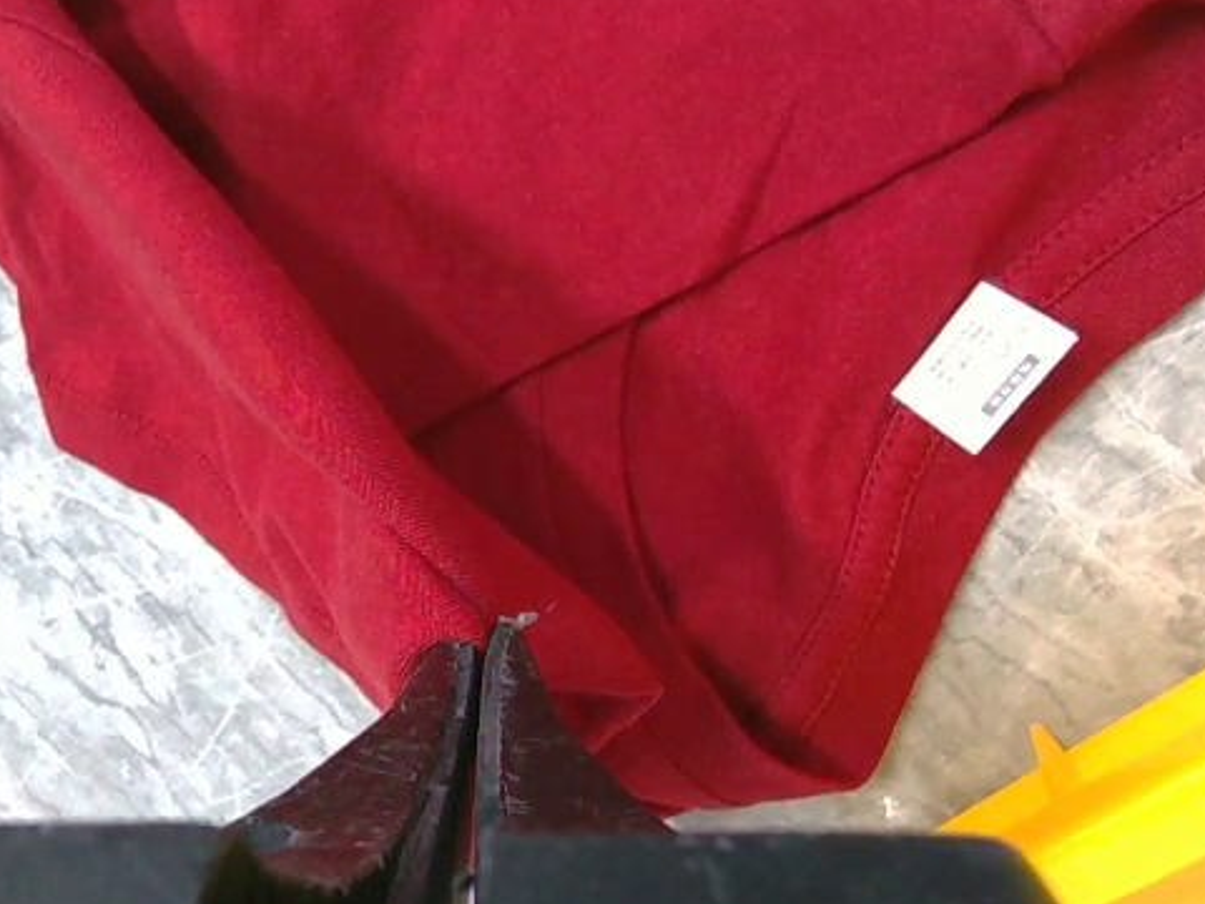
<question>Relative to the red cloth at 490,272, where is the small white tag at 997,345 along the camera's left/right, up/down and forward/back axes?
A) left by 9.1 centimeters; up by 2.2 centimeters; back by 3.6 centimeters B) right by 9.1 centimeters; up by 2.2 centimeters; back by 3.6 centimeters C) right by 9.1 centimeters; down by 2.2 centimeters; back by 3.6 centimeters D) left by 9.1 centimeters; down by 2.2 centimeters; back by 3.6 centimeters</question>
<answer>C</answer>
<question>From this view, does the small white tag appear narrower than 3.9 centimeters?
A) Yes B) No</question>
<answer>A</answer>
